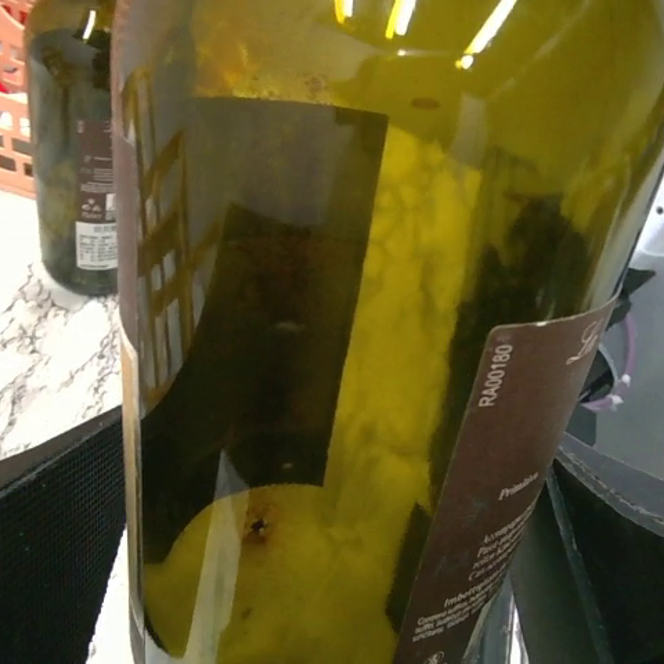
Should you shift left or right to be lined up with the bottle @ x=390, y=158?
right
